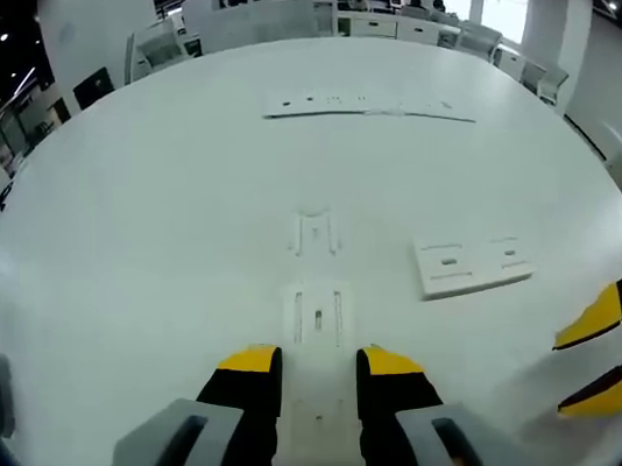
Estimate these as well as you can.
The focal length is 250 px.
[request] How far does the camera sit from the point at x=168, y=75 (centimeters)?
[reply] 56.6 centimeters or so.
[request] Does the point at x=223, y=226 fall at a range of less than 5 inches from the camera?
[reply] no
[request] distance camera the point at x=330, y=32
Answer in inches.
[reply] Roughly 58.7 inches.
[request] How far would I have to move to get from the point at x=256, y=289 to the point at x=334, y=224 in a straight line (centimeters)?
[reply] 7.2 centimeters
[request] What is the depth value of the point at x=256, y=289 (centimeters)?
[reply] Approximately 15.3 centimeters.
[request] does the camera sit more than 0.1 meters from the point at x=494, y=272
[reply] yes
